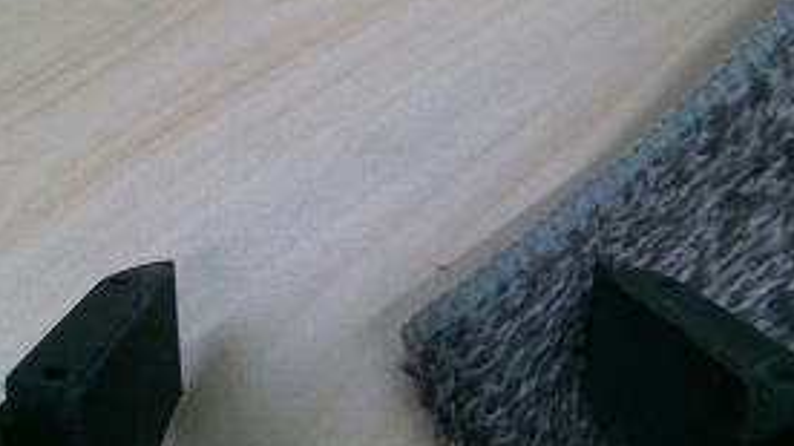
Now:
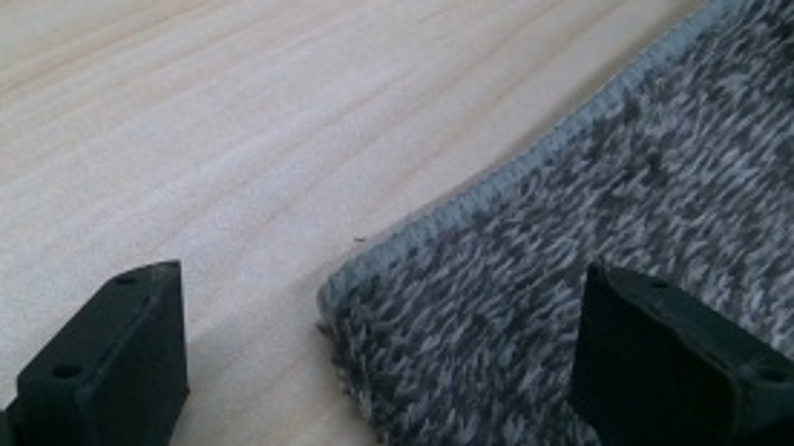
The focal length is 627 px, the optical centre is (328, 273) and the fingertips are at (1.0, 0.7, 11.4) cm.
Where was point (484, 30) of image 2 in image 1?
[649, 36]
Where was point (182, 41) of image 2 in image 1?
[309, 80]
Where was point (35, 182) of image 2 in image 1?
[169, 246]
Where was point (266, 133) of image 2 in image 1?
[402, 182]
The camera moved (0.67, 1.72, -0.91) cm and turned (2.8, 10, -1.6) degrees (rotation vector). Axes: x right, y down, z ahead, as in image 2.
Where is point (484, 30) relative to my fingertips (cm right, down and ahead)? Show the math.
Match in image 1: (649, 36)
Lens distortion: small
With the camera's turn undone = (649, 36) rotated by (-2.8, -10, 1.6) degrees = (523, 92)
Parallax in y = 92 - 30 = 62 px
Pixels from centre = 92 - 273 = -181 px
Depth = (focal length · move down - pixels from centre · move ahead) / parallax = (627 · 1.72 - (-181) · (-0.91)) / 62 = (1078.44 - 164.71) / 62 = 913.73 / 62 = 14.7 cm
Right of the camera = (x - centre x) · depth / focal length = (484 - 328) · 14.7 / 627 = 3.7 cm
Down from the camera = (y - centre y) · depth / focal length = (30 - 273) · 14.7 / 627 = -5.7 cm
Offset = (right, down, depth) - fingertips = (3.7, -5.7, 14.7) - (1.0, 0.7, 11.4) = (2.7, -6.4, 3.3) cm
Is that point where the fingertips would close? no
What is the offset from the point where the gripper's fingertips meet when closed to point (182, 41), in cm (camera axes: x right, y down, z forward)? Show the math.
Match in image 1: (309, 80)
Lens distortion: small
With the camera's turn undone = (309, 80) rotated by (-2.8, -10, 1.6) degrees = (204, 108)
Parallax in y = 108 - 41 = 67 px
Pixels from centre = 108 - 273 = -165 px
Depth = (focal length · move down - pixels from centre · move ahead) / parallax = (627 · 1.72 - (-165) · (-0.91)) / 67 = (1078.44 - 150.15) / 67 = 928.29 / 67 = 13.9 cm
Right of the camera = (x - centre x) · depth / focal length = (182 - 328) · 13.9 / 627 = -3.2 cm
Down from the camera = (y - centre y) · depth / focal length = (41 - 273) · 13.9 / 627 = -5.1 cm
Offset = (right, down, depth) - fingertips = (-3.2, -5.1, 13.9) - (1.0, 0.7, 11.4) = (-4.2, -5.8, 2.5) cm
Is that point where the fingertips would close? no
